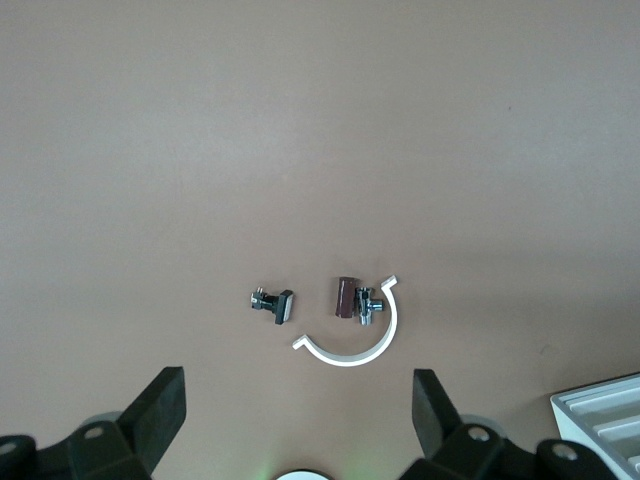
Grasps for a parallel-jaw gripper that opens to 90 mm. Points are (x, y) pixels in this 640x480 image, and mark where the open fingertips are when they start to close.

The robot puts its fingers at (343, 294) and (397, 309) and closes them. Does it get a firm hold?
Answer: No

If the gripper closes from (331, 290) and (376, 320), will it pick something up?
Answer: Yes

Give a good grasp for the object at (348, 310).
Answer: [[334, 284], [380, 315]]

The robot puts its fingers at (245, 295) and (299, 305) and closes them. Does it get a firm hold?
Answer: Yes

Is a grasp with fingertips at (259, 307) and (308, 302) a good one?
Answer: No

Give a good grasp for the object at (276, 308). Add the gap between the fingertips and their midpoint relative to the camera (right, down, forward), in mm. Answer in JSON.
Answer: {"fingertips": [[272, 289], [274, 325]], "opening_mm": 60, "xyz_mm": [-81, 103, 632]}

